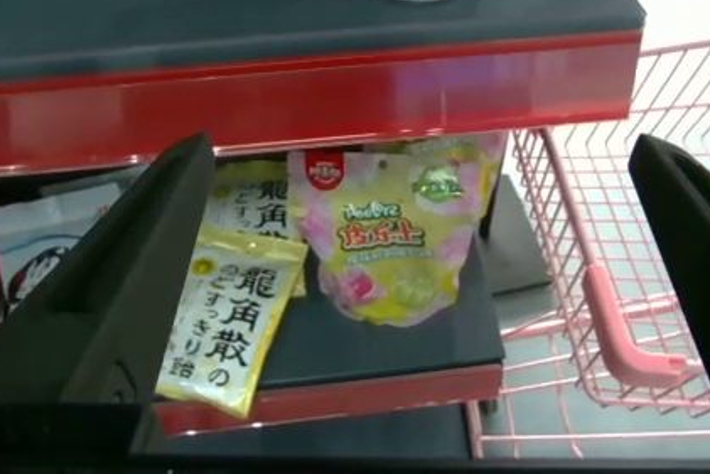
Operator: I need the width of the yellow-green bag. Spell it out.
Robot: Fifteen centimetres.
